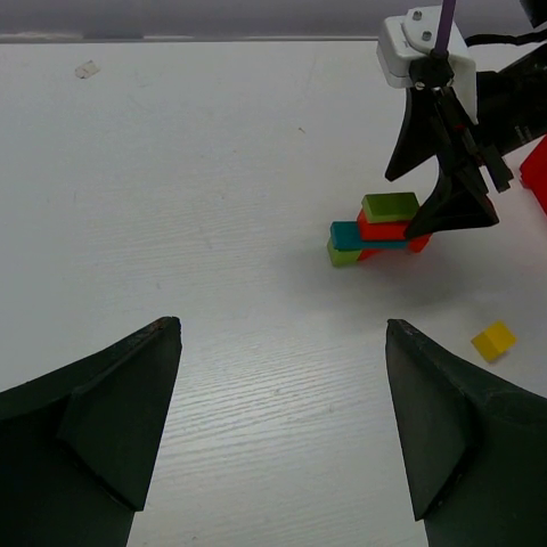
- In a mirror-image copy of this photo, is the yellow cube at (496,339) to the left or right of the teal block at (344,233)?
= left
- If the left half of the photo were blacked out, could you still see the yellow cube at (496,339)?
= yes
